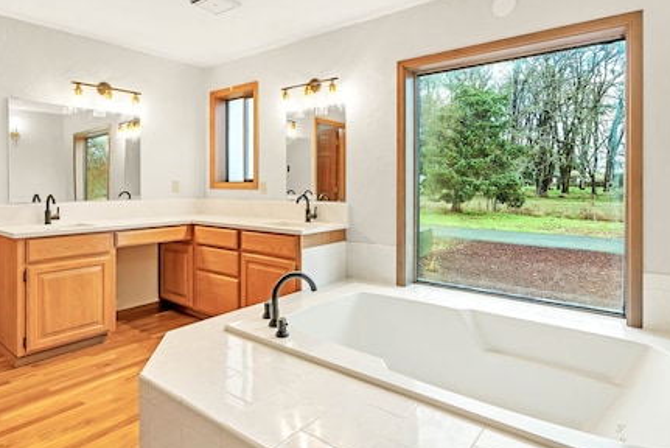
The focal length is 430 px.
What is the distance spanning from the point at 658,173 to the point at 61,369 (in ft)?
11.4

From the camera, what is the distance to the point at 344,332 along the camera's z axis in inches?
103

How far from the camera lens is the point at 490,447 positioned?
122 centimetres

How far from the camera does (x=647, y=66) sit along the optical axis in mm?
2214

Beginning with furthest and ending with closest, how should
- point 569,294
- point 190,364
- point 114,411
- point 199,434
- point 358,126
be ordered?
point 358,126 > point 569,294 > point 114,411 > point 190,364 > point 199,434

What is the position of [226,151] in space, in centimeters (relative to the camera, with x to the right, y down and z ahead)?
(-111, -74, 417)

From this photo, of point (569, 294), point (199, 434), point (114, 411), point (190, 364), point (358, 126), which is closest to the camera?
point (199, 434)

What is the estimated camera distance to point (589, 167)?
2569mm

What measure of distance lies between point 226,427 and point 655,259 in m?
2.20

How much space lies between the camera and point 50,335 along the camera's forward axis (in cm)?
268

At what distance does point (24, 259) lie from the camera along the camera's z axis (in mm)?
2511

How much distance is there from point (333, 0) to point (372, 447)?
2593 mm

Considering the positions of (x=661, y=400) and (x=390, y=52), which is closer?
(x=661, y=400)

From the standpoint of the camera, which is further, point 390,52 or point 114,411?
point 390,52

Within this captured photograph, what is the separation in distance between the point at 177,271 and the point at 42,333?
124 centimetres

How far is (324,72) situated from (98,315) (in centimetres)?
248

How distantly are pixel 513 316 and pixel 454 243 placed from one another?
79 cm

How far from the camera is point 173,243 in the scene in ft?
12.4

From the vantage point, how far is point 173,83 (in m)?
3.86

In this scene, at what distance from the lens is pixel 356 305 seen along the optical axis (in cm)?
276

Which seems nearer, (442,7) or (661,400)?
(661,400)

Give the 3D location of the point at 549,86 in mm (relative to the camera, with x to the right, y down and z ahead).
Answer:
(1269, -837, 2651)

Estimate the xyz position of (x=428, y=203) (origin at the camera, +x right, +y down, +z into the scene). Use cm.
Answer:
(65, -16, 316)
